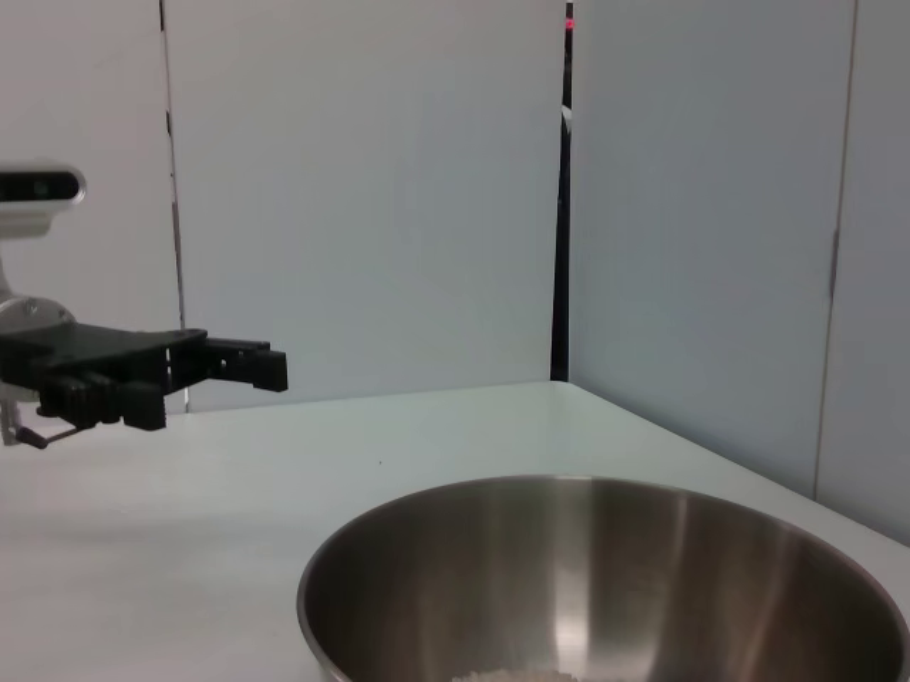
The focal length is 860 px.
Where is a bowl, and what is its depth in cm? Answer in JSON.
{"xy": [570, 556], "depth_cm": 42.4}
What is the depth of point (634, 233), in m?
0.874
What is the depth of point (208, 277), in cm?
83.9
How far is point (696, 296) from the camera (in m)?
0.789
